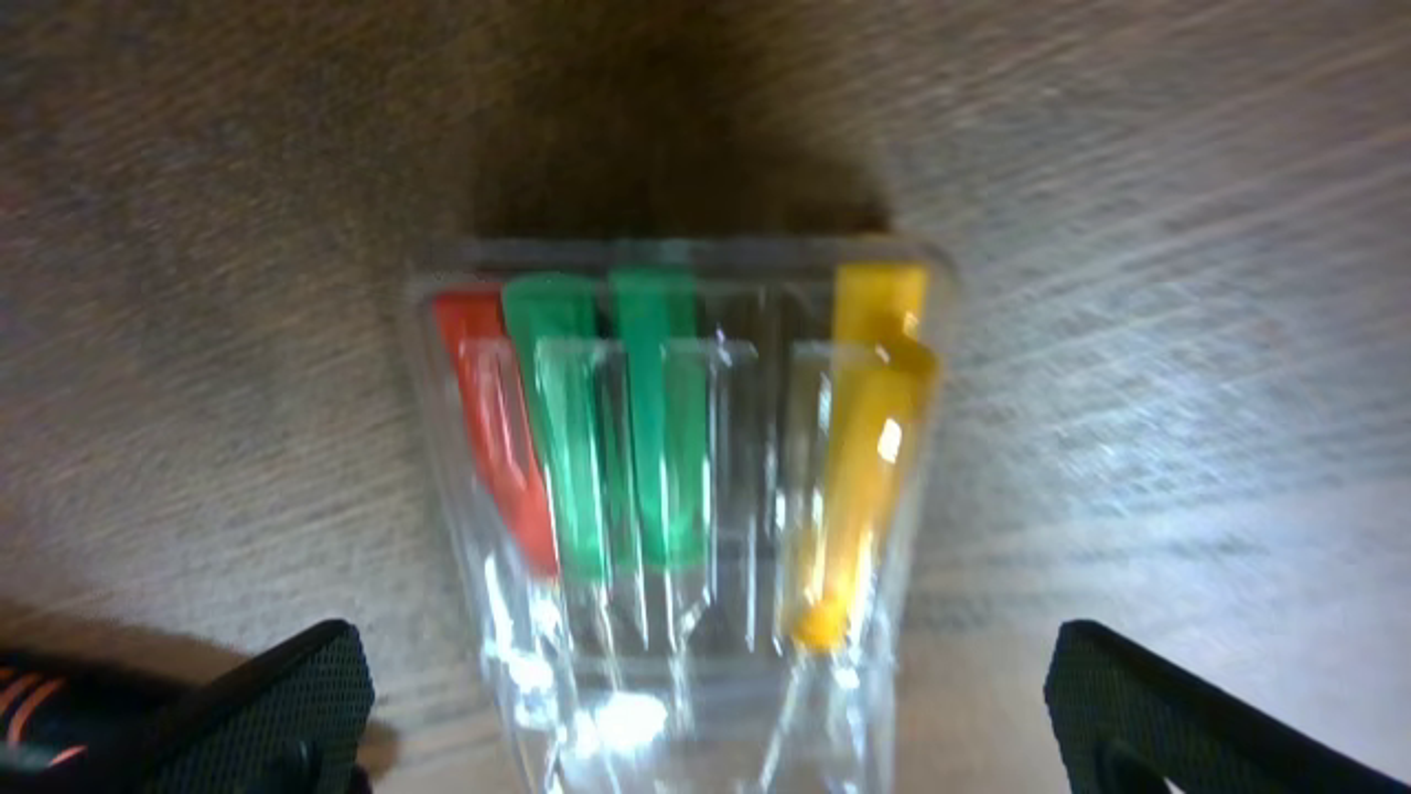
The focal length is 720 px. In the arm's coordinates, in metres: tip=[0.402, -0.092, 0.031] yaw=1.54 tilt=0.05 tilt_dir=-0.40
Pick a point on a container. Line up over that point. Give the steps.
Container: at (677, 387)
Going straight down, the gripper lands at: (702, 508)
Error right in the image: about -0.004 m
Error up in the image: about 0.025 m
Image right, in the arm's axes = (cos(yaw), sin(yaw)) = (cos(1.54), sin(1.54)) = (0.031, 1.000)
Image up, in the arm's axes = (-sin(yaw), cos(yaw)) = (-1.000, 0.031)
Move = error right * image right + error up * image up = -0.004 * (0.031, 1.000) + 0.025 * (-1.000, 0.031) = (-0.025, -0.003) m
Target = tip + move = (0.402, -0.092) + (-0.025, -0.003) = (0.377, -0.095) m
Distance to move = sqrt((-0.025)^2 + (-0.003)^2) = 0.025 m
Already lined up (within 0.02 m)? 0.025 >= 0.02, so no
